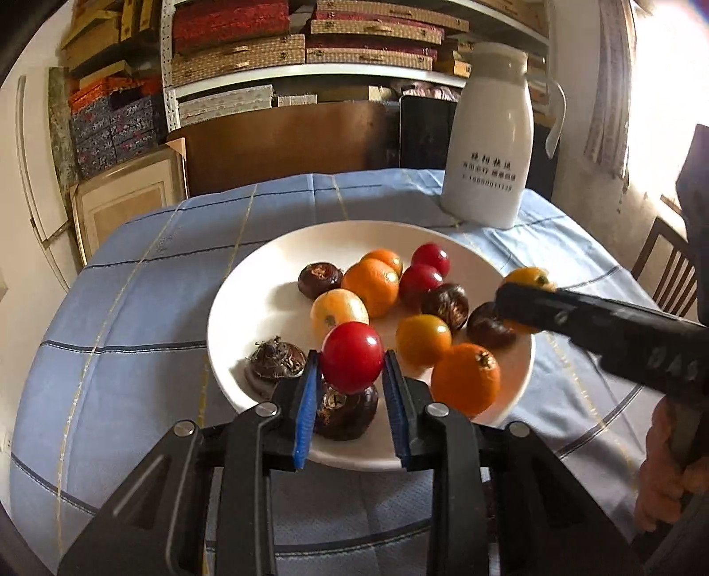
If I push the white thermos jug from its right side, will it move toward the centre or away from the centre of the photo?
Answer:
toward the centre
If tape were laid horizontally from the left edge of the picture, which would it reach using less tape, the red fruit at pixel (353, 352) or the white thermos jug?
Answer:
the red fruit
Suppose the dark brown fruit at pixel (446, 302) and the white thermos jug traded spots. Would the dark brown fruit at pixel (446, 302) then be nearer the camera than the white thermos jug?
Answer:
no
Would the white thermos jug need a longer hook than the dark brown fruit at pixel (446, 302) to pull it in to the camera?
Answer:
yes
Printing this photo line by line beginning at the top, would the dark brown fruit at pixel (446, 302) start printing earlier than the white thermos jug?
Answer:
no
